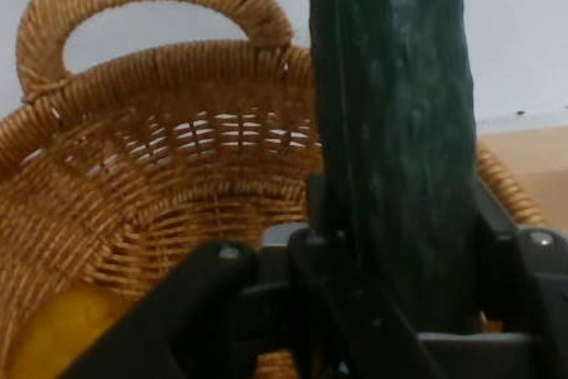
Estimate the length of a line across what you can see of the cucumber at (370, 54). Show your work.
Actual size ≈ 2.9 cm
Opposite edges: (313, 61), (466, 45)
Size in the image = √((466 - 313)² + (61 - 45)²) = 154 px
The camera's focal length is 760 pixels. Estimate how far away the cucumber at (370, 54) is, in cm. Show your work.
Depth = focal length · actual size / size in the image = 760 · 2.9 / 154 = 14.3 cm
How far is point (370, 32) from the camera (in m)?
0.136
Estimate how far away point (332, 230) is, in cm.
14.1
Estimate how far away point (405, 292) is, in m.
0.138
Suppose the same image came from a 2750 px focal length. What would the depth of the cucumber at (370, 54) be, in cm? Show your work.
Depth = focal length · actual size / size in the image = 2750 · 2.9 / 154 = 51.8 cm
